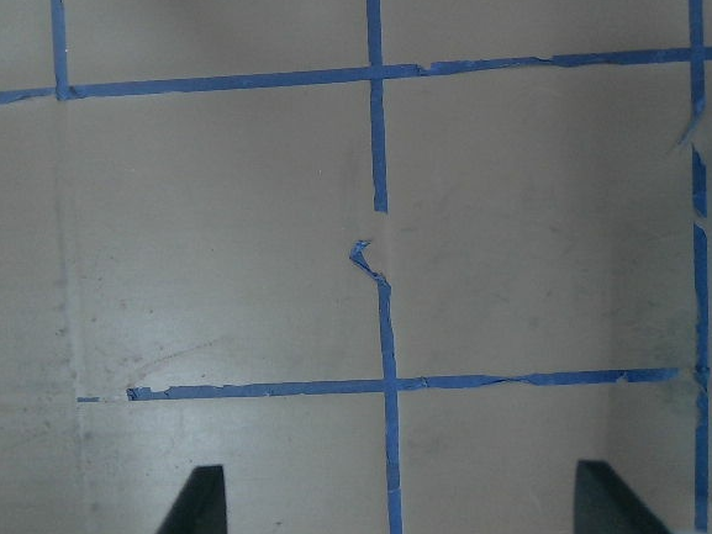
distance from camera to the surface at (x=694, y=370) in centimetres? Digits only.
43.2
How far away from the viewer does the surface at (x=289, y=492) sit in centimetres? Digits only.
45.6
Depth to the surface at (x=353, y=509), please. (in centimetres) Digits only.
45.5
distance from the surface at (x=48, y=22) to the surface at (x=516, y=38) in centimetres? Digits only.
35.5
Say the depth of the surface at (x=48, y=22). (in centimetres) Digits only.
43.7
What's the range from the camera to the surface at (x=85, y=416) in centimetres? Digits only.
46.0
